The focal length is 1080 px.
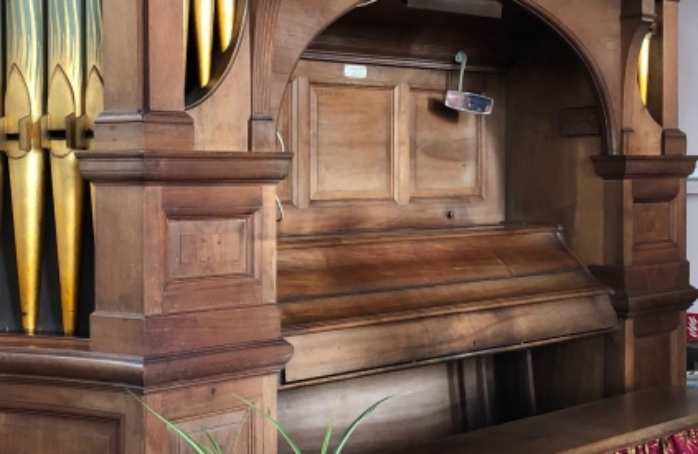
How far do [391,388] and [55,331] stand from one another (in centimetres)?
130

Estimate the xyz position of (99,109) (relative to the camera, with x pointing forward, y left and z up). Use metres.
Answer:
(2.38, 0.56, 0.26)

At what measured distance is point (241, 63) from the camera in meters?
2.54

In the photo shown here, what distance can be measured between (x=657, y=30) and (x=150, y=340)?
241cm

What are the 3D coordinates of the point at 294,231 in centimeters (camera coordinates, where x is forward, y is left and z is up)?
(325, 16, -1)

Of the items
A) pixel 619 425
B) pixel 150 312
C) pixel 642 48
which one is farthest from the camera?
pixel 642 48

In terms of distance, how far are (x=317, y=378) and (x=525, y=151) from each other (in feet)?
5.18

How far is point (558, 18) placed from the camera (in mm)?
3463

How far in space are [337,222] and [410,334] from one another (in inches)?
19.9

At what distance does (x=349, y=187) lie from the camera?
11.3 feet

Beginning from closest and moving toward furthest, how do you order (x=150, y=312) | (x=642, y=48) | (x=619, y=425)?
(x=150, y=312) < (x=619, y=425) < (x=642, y=48)

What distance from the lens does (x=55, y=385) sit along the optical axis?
2.38 m

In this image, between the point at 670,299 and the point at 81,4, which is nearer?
the point at 81,4

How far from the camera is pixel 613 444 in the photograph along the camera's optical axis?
3.09 metres

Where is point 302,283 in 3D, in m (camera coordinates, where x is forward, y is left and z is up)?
(2.96, 0.13, -0.15)

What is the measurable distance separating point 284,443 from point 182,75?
1128mm

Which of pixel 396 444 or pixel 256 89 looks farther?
pixel 396 444

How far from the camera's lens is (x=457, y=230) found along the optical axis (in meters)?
3.68

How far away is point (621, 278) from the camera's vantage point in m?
3.78

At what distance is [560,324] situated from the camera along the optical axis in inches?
141

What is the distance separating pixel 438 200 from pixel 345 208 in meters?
0.48

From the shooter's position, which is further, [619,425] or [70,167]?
[619,425]

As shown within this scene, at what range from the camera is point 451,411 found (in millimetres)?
3700
